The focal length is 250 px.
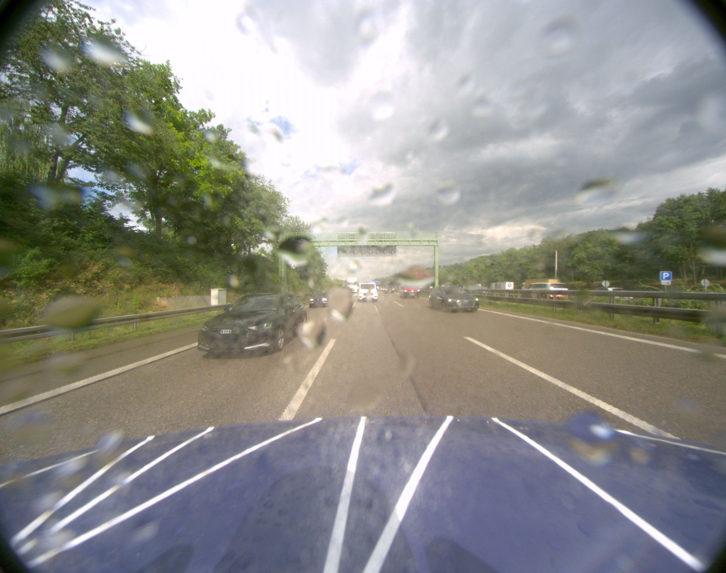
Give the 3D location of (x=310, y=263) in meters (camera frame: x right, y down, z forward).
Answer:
(-13.40, -6.50, 63.44)

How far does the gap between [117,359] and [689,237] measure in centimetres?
7027

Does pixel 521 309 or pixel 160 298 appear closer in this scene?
pixel 521 309

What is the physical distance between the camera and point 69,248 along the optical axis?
41.1 feet

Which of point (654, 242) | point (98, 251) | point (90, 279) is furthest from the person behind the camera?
point (654, 242)

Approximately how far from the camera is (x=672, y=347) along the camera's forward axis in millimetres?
6241

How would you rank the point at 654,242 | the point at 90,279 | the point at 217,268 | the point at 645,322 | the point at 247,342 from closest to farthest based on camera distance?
the point at 247,342
the point at 645,322
the point at 90,279
the point at 217,268
the point at 654,242

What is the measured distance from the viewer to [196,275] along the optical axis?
19.7 m

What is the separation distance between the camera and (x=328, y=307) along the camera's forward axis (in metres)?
20.7

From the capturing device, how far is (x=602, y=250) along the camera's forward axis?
2133 inches

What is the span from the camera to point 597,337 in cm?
738

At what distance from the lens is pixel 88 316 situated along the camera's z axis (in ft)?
35.2

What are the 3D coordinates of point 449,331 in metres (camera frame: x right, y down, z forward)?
(2.93, 1.46, 8.74)

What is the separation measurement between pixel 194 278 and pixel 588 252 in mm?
72415

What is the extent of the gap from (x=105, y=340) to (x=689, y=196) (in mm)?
75119

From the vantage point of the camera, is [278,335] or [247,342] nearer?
[247,342]

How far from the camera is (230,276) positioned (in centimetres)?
2304

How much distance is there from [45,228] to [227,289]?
11266 mm

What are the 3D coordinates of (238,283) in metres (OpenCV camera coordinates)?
(-11.75, -0.53, 23.81)

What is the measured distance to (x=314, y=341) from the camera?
7875mm

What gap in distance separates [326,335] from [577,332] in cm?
807

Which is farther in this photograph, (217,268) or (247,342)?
(217,268)

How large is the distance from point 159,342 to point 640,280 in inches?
3335
